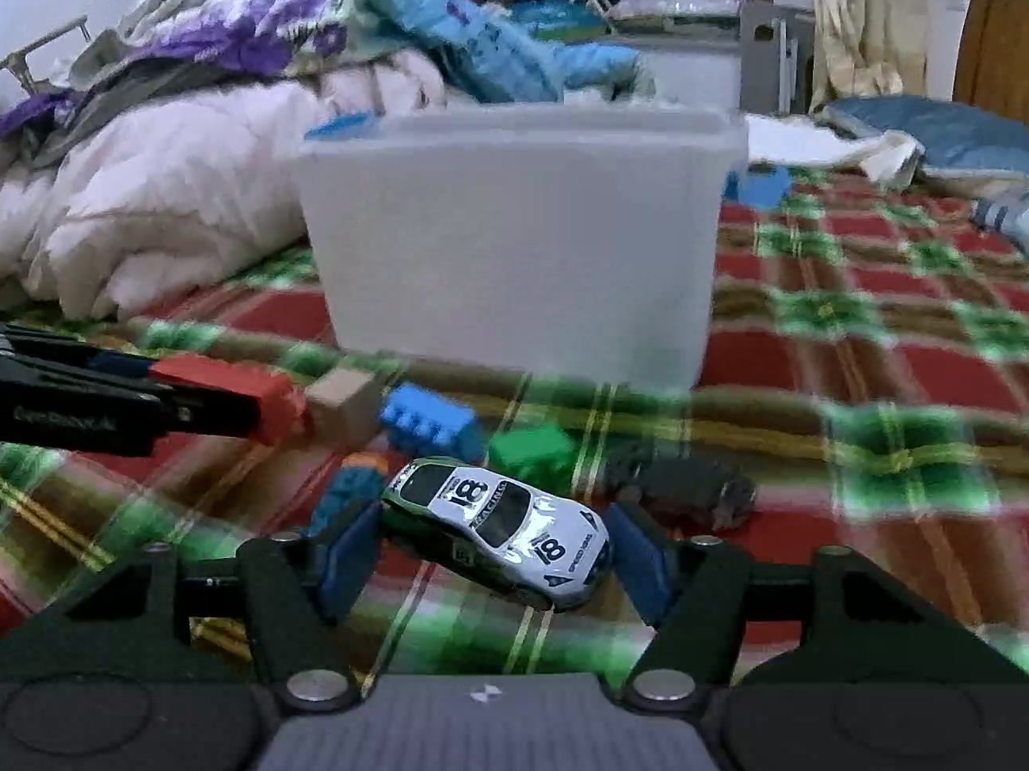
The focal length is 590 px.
### Quick one: is the white race car under 4 centimeters wide? (Y/N)
Y

### The white race car or the blue block at 424,426, which one's closer?
The white race car

